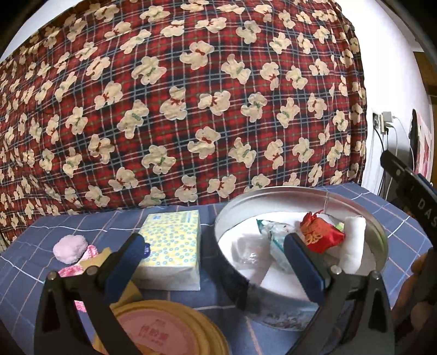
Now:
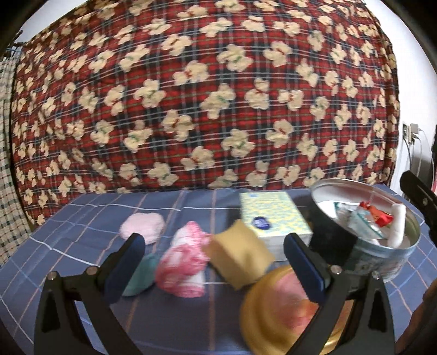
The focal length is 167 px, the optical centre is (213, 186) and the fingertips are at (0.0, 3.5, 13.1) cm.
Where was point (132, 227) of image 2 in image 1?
[60, 248]
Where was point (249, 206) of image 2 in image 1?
[143, 231]
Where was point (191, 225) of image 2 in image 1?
[90, 249]
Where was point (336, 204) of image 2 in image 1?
[260, 221]
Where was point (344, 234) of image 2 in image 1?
[234, 274]
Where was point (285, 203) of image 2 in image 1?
[183, 227]
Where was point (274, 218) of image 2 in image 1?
[159, 245]
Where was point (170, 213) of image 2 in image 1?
[98, 234]
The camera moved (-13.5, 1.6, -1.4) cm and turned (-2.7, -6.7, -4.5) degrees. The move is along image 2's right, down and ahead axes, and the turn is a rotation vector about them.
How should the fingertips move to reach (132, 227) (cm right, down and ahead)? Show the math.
In image 1: (60, 248)
Lens distortion: too large to triangulate
Depth by eye ≈ 24.3 cm
Right of the camera ≈ -13.1 cm
Down from the camera ≈ 6.6 cm
Offset = (right, down, depth) − fingertips = (-13.1, 6.6, 24.3) − (0.0, 3.5, 13.1) = (-13.1, 3.1, 11.2) cm
Between the fingers? no
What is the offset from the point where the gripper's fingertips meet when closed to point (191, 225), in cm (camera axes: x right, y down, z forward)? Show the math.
In image 1: (90, 249)
Lens distortion: too large to triangulate
Depth by eye ≈ 22.3 cm
Right of the camera ≈ -3.1 cm
Down from the camera ≈ 5.3 cm
Offset = (right, down, depth) − fingertips = (-3.1, 5.3, 22.3) − (0.0, 3.5, 13.1) = (-3.1, 1.8, 9.2) cm
Between the fingers? no
